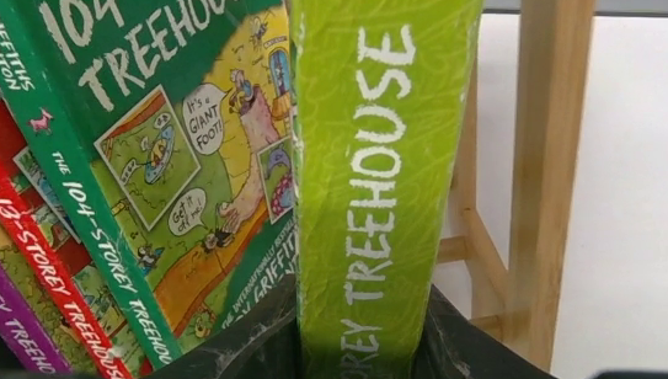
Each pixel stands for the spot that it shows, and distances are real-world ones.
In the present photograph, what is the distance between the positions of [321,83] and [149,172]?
142 millimetres

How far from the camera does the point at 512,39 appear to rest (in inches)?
15.45

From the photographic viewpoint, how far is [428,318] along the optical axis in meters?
0.103

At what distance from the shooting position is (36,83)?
0.529 feet

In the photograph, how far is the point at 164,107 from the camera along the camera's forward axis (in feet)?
0.663

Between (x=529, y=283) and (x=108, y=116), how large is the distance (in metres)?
0.162

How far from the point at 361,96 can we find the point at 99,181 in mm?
133

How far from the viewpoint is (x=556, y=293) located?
0.649ft

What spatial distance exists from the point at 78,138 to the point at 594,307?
0.325 m

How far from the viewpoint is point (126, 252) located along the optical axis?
190mm

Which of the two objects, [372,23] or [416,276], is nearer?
[372,23]

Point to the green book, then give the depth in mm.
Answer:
(154, 111), 198 mm

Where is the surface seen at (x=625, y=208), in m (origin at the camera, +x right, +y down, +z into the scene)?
(0.205, 0.013, 0.360)

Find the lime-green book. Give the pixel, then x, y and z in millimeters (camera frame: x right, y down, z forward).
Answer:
[388,171], at (8, -2, 76)

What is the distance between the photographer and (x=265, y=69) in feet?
0.835

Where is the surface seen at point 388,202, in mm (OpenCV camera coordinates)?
(8, 2, 79)

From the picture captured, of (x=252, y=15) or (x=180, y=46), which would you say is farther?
(x=252, y=15)

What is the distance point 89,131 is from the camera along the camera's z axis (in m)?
0.172

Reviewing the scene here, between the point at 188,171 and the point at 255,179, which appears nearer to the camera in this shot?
the point at 188,171
